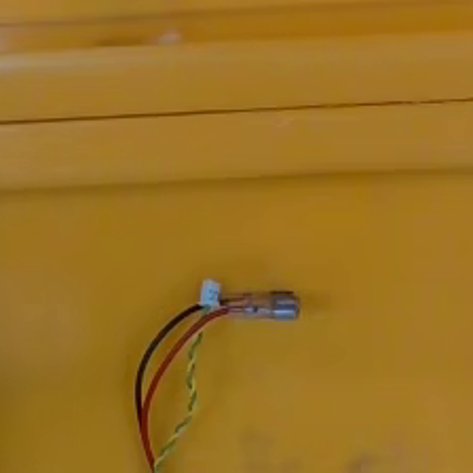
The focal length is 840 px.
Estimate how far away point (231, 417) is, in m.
0.279
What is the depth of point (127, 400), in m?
0.277
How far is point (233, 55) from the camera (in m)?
0.181
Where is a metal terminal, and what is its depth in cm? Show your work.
Location: (275, 305)
Edges: (220, 306), (298, 306)
Size in the image = 298 - 220 = 78 px
Physical size ≈ 2.5 cm
Distance = focal length · physical size / size in the image = 840 · 2.5 / 78 = 26.9 cm
